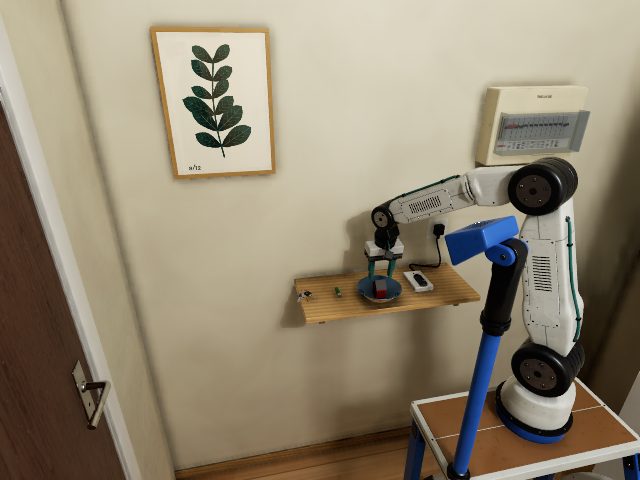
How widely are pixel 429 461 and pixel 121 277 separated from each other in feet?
5.073

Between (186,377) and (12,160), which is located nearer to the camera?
(12,160)

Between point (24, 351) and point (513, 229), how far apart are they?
33.98 inches

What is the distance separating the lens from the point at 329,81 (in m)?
1.173

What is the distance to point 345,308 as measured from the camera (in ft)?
4.192

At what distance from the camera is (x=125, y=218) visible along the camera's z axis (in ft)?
4.002

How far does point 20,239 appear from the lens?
70.2 centimetres

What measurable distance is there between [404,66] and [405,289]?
2.354 ft

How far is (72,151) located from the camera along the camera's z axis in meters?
0.957

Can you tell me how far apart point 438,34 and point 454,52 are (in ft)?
0.252

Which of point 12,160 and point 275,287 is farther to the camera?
point 275,287

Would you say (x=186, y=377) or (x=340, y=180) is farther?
(x=186, y=377)

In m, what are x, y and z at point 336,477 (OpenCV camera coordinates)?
(0.073, 1.045, 1.753)

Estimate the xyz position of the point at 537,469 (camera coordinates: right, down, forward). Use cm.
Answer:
(50.2, 53.0, 92.0)

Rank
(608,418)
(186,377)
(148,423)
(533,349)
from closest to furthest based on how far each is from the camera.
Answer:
(533,349), (608,418), (148,423), (186,377)

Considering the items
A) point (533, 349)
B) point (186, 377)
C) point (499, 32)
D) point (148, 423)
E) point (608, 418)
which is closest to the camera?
point (533, 349)

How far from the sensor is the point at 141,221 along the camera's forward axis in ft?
4.049

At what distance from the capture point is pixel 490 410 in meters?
1.066

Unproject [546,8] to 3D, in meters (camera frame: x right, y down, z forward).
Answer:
(0.690, -0.705, 1.214)

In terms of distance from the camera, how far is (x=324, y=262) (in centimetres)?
143.7

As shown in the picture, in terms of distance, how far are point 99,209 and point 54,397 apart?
0.522m

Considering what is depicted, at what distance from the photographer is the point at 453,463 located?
896 millimetres

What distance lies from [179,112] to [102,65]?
21.4cm
